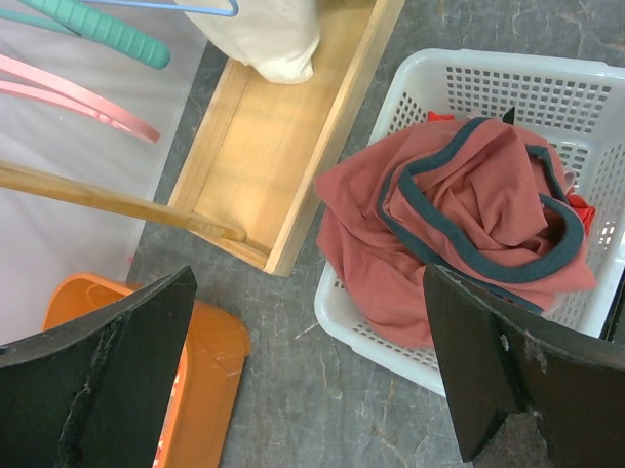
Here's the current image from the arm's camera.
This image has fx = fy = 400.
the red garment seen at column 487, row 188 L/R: right
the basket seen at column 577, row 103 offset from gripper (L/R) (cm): right by 28
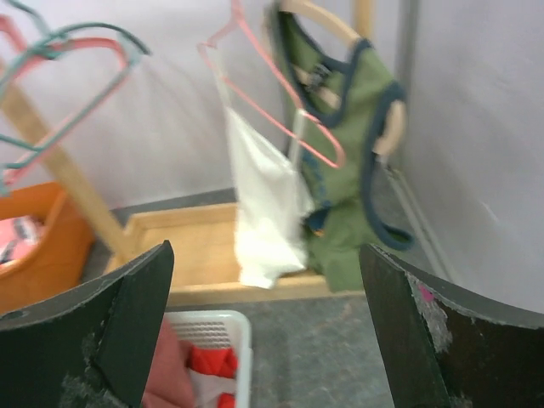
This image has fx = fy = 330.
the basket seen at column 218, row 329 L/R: left
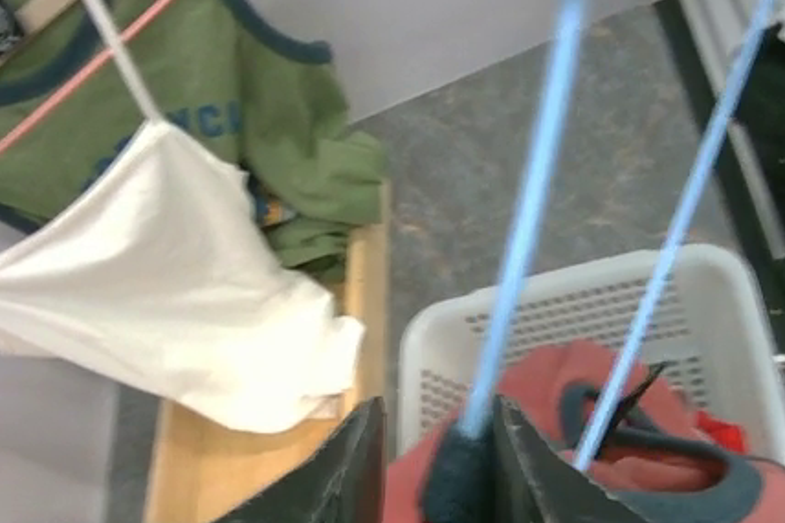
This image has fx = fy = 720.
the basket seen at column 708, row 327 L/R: right
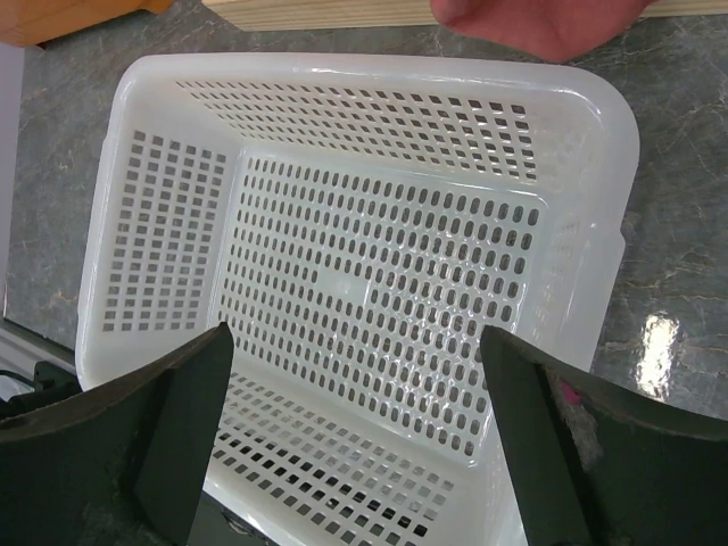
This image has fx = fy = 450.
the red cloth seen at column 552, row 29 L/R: right
